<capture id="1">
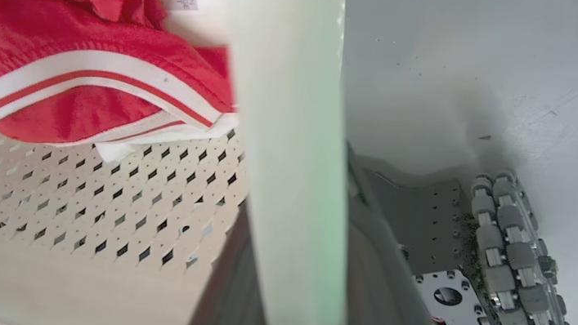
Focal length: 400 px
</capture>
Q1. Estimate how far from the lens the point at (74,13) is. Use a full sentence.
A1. The point at (74,13) sits 20.7 cm from the camera.

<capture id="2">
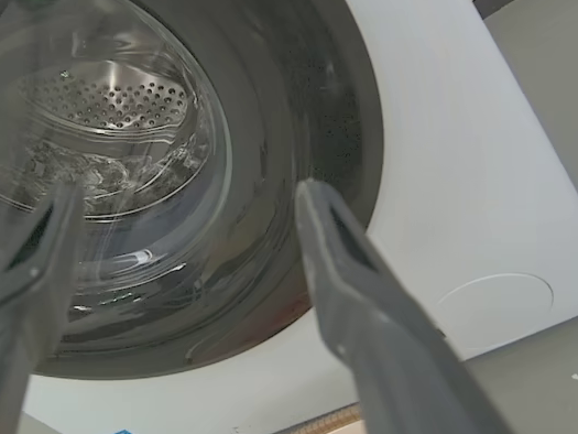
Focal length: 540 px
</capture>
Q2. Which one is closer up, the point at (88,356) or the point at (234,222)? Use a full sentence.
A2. Between the point at (234,222) and the point at (88,356), the nearer to the camera turns out to be the point at (234,222).

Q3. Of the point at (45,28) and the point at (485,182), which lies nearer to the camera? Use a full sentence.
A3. The point at (45,28) and the point at (485,182) differ in depth, and the closer of them is the point at (45,28).

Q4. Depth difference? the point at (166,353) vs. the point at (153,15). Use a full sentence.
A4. Behind the point at (153,15), at a greater camera distance, sits the point at (166,353), by 19.8 cm.

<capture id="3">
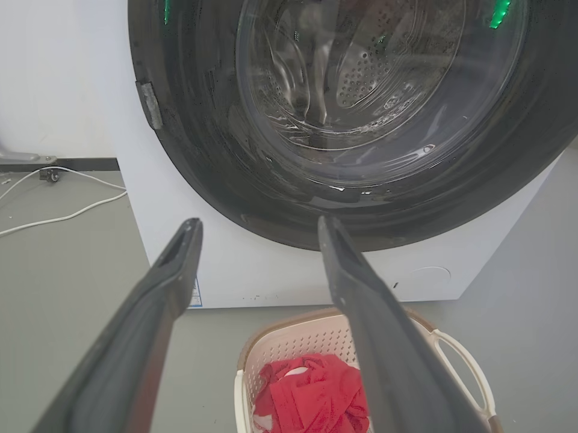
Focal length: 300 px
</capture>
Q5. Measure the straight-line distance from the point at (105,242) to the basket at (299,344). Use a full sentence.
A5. The point at (105,242) and the basket at (299,344) sit about 59.8 cm from each other.

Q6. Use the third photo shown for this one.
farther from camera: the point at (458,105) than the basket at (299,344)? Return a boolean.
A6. False

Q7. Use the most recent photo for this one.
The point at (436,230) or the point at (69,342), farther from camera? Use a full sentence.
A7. Out of the point at (436,230) and the point at (69,342), the one further from the camera is the point at (69,342).

